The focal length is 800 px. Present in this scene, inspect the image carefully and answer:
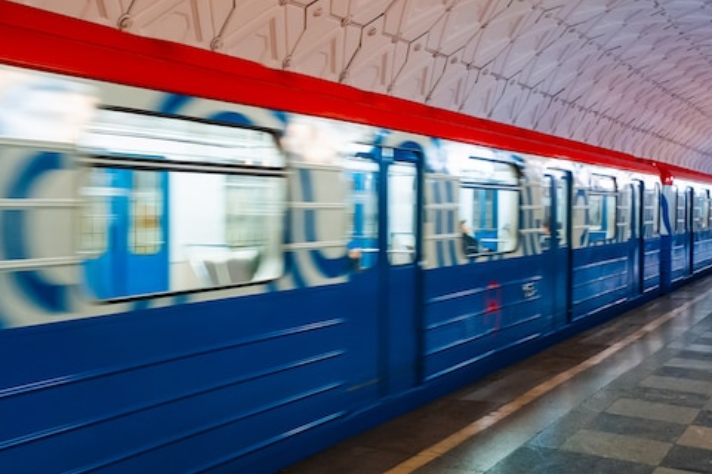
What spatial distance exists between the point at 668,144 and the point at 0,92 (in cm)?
2048

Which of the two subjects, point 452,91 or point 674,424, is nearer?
point 674,424

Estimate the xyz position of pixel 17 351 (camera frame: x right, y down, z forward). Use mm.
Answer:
(-1351, 457, 3157)

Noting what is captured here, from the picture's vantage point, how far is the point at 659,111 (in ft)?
58.0

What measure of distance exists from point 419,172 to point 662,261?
962cm

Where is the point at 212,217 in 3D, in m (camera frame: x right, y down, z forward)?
(-0.79, -0.11, 4.41)

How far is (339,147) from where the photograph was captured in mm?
5234

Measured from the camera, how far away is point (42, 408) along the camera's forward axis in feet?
10.7

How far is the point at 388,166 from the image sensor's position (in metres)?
5.81

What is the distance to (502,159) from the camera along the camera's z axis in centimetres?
769

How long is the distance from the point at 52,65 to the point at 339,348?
2.71 metres

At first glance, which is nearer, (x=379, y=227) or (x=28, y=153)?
(x=28, y=153)

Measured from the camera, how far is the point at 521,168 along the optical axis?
26.8ft

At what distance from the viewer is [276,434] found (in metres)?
4.73

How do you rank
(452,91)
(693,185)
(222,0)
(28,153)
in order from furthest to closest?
(693,185) → (452,91) → (222,0) → (28,153)

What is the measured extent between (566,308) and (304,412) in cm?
544

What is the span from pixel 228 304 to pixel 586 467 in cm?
250

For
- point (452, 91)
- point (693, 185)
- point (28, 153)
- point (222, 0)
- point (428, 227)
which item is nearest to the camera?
point (28, 153)

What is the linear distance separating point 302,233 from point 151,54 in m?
1.45

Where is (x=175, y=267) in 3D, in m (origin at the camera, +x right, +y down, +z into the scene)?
(-0.96, 0.16, 4.22)

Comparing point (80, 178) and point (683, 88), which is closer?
point (80, 178)

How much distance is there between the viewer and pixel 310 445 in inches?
202

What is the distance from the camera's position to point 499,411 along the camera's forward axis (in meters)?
6.36
